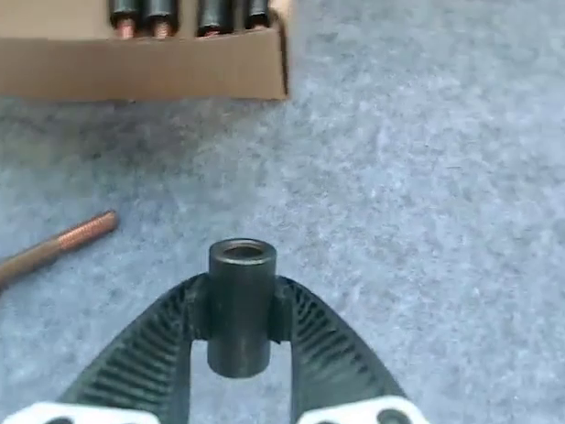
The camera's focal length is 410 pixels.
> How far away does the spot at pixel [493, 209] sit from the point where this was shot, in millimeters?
Approximately 185 millimeters.
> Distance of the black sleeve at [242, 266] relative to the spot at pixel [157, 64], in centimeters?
Approximately 10.4 centimeters.
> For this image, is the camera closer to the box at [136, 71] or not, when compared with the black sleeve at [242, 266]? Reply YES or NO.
NO.
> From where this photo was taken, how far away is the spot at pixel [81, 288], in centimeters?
Approximately 20.3 centimeters.
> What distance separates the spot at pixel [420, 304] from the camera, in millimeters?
Approximately 184 millimeters.
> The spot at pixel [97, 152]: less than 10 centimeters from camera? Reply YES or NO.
NO.
